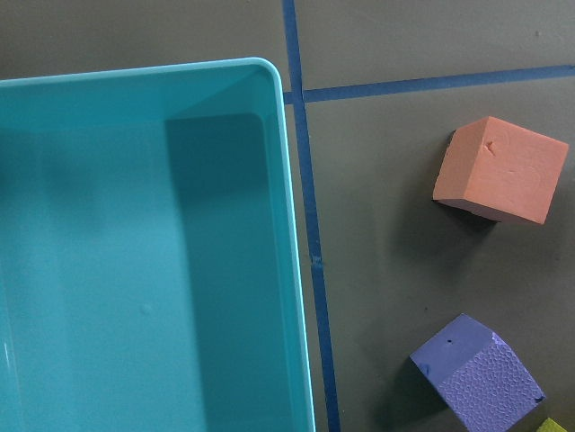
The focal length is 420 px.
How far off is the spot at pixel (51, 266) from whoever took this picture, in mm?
337
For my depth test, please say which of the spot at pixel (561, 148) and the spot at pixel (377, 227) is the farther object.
spot at pixel (377, 227)
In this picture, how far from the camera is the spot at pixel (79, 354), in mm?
343
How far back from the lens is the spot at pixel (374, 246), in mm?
353
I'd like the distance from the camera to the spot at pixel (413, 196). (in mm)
352
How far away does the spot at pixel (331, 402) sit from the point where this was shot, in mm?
359
